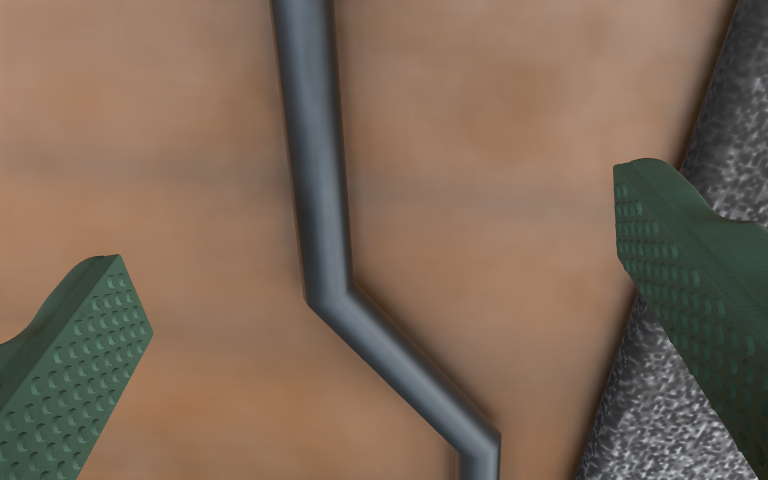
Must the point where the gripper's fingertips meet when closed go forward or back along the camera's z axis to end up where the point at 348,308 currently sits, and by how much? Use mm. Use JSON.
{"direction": "forward", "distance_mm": 46}

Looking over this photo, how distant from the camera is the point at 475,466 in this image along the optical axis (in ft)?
0.720

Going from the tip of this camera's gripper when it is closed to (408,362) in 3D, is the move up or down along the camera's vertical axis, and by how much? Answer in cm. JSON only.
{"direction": "down", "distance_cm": 3.3}

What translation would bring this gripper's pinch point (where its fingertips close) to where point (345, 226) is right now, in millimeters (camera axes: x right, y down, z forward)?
(-7, -7, 39)

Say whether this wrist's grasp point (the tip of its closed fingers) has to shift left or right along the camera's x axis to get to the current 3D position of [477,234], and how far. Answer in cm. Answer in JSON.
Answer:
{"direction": "right", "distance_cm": 3.1}

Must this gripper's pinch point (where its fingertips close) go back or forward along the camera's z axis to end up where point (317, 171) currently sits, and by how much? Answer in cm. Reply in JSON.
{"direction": "forward", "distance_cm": 2.6}

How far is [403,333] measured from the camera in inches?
8.04

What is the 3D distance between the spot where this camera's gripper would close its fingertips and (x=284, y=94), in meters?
0.048

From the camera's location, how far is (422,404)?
0.207m

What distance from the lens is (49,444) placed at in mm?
111

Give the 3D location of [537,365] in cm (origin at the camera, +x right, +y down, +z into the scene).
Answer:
(5.0, 4.1, 21.9)

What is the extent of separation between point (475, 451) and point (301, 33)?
13.8 centimetres

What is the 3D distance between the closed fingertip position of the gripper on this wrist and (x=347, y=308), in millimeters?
50

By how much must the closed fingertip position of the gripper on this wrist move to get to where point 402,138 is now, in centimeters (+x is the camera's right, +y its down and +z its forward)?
(0.8, -3.1, 3.8)

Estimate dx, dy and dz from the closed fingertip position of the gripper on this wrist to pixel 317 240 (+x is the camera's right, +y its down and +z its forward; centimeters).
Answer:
(-1.4, -0.3, 3.5)

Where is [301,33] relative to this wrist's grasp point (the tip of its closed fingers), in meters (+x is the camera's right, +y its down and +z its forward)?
(-0.016, -0.051, 0.010)

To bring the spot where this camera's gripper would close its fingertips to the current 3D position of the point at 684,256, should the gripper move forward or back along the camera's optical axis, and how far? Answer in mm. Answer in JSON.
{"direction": "back", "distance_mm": 42}

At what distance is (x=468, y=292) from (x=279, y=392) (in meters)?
0.072

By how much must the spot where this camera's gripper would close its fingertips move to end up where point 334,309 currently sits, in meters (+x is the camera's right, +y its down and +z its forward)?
(-0.011, 0.016, 0.045)
